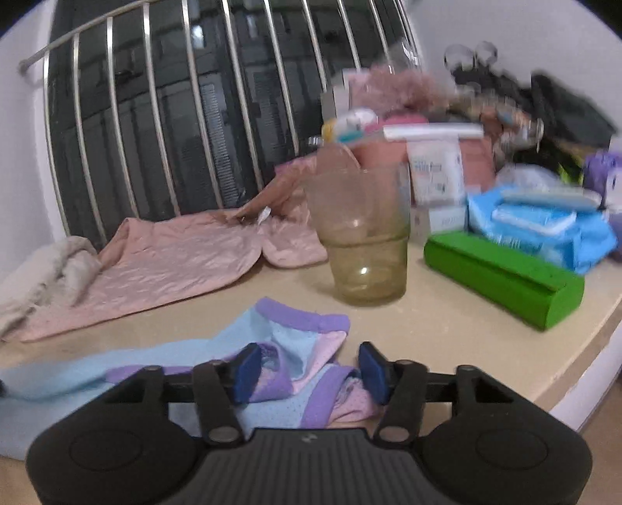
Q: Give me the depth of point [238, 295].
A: Looks like 343 millimetres.
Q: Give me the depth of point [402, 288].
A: Looks like 238 millimetres.
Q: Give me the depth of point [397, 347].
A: Looks like 189 millimetres.
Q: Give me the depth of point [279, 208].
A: Looks like 640 millimetres.
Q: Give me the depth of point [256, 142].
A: Looks like 804 millimetres.
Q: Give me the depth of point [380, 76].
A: Looks like 430 millimetres.
